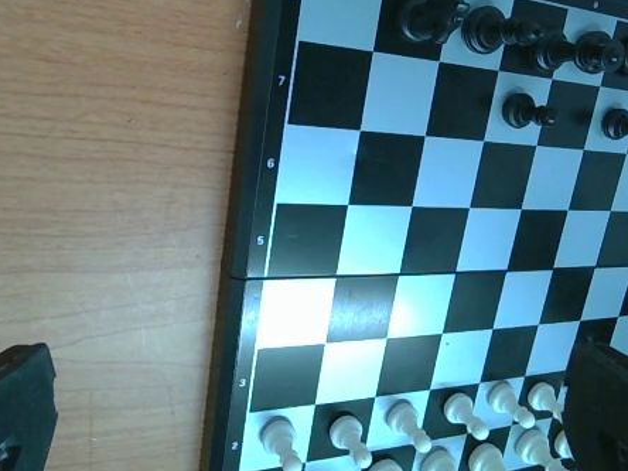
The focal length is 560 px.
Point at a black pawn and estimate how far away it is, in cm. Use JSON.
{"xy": [519, 109], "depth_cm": 24.5}
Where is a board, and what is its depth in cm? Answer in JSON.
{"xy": [426, 251], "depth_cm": 25.3}
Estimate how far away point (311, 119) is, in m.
0.215
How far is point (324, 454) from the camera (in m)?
0.263
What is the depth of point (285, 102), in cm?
20.9
